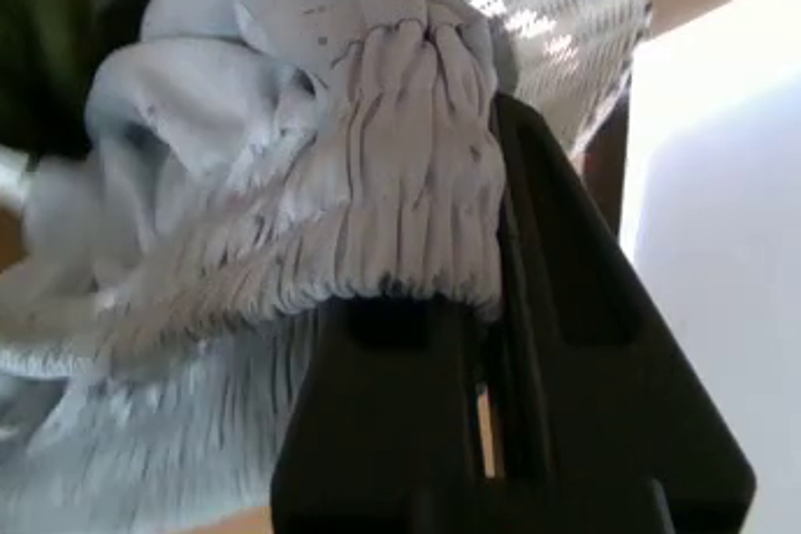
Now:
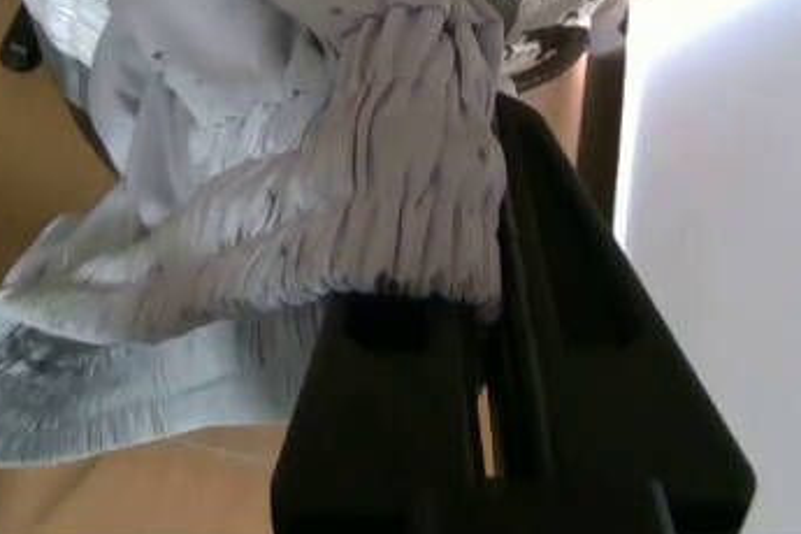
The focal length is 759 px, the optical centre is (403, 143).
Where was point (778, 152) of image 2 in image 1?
[787, 233]
